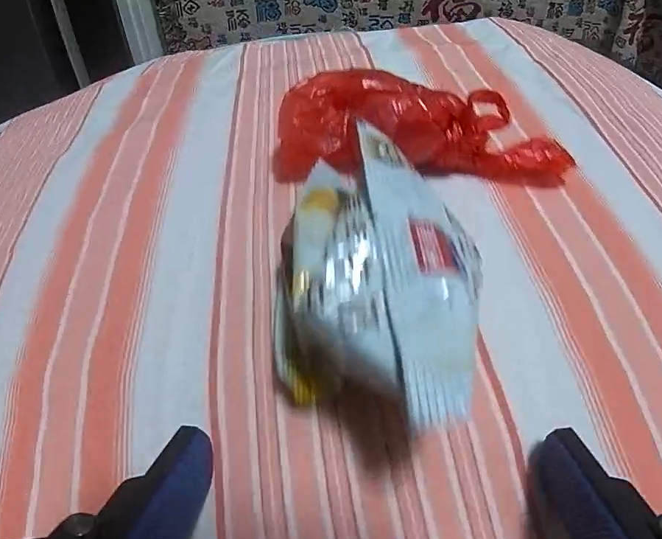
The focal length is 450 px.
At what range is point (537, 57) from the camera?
260mm

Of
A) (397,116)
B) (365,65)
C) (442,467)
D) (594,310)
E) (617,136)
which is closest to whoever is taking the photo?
(442,467)

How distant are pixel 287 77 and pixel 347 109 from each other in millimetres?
101

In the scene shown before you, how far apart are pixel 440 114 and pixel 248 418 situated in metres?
0.135

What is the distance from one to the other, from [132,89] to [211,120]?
0.103m

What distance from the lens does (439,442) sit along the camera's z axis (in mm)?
113

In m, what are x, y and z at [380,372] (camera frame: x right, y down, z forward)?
(0.010, 0.021, 0.090)

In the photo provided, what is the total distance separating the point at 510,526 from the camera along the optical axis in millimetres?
95

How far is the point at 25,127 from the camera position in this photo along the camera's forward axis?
272mm

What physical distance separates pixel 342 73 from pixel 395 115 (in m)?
0.037

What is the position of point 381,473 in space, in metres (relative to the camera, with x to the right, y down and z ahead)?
(0.013, 0.053, 0.109)

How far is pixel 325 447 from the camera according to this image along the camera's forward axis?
11.5 centimetres

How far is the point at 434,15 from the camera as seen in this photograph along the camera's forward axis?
76.0 centimetres

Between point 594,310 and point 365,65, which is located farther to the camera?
point 365,65

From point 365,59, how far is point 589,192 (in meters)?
0.166

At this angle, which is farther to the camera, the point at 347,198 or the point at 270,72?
the point at 270,72

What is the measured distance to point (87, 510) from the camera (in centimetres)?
10.5

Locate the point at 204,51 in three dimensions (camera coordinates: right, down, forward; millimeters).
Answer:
(-102, -172, 317)

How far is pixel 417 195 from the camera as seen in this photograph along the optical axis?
117 millimetres

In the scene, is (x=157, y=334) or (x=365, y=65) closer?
(x=157, y=334)

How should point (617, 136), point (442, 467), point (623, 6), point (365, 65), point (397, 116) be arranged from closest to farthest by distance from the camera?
point (442, 467), point (397, 116), point (617, 136), point (365, 65), point (623, 6)

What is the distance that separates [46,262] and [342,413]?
15.0cm

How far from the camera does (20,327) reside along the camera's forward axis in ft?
0.503
